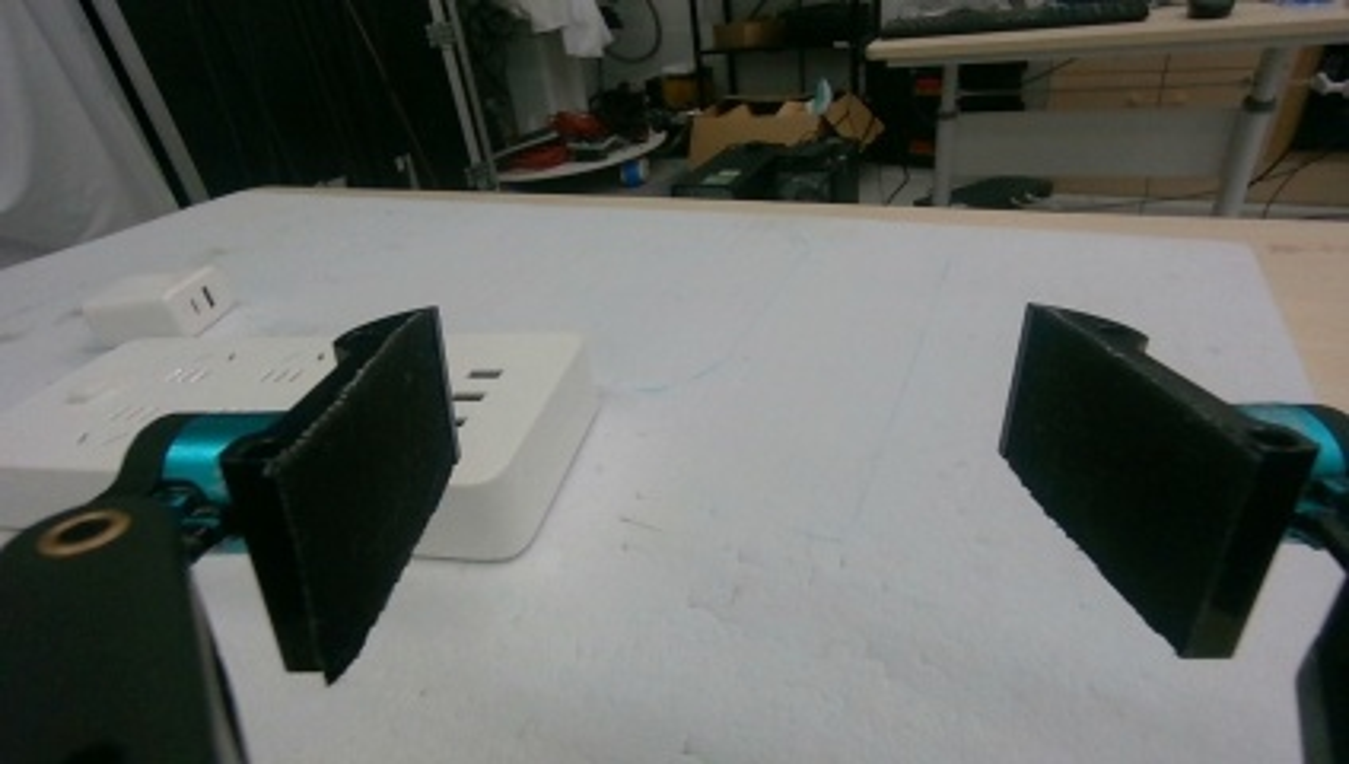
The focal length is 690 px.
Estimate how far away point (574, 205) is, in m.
0.495
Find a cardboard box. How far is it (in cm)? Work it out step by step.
Location: (746, 119)
Edges: (691, 136), (871, 112)
Span in pixels = sqrt((871 - 691)^2 + (136 - 112)^2) = 182 px
Physical span ≈ 67.1 cm
Depth = focal length * physical span / span in pixels = 690 * 67.1 / 182 = 254.4 cm
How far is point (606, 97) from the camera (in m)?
3.151
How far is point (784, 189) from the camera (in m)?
1.694
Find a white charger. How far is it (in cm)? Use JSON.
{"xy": [151, 304], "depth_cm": 35.4}
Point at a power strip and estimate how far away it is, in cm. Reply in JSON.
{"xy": [523, 386], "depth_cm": 22.5}
